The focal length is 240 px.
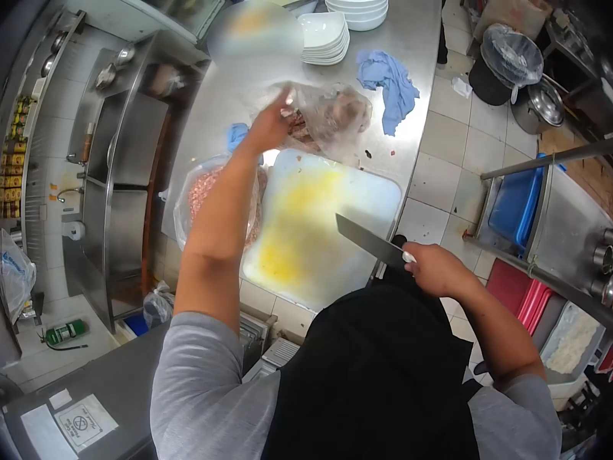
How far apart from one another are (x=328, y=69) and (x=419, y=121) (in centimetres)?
29.7

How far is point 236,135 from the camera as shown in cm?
65.3

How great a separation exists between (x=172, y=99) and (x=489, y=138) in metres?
2.22

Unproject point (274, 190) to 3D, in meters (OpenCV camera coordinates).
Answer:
(-0.084, -0.105, 0.623)

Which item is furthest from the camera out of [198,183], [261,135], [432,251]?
[198,183]

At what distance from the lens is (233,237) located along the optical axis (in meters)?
0.37

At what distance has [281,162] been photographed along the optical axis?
613 millimetres

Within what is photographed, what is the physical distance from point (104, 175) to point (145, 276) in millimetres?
1062

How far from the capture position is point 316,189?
59.1 cm

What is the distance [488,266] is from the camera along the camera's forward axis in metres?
1.18

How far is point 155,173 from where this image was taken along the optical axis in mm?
1608

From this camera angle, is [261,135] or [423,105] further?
[423,105]

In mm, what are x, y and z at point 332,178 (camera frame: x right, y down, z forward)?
(65, -127, 575)

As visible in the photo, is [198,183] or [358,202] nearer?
[358,202]

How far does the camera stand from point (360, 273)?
0.58 metres

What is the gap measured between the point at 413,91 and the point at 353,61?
0.19 meters

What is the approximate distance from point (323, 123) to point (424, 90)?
1.142 ft

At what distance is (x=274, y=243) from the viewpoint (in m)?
0.63

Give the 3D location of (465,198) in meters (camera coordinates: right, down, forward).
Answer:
(0.988, -0.197, 1.212)

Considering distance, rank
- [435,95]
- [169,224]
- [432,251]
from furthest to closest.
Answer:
[435,95]
[169,224]
[432,251]

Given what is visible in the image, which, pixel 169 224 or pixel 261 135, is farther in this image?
pixel 169 224

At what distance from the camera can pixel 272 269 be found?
642 millimetres

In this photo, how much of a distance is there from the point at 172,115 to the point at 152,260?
4.484 ft
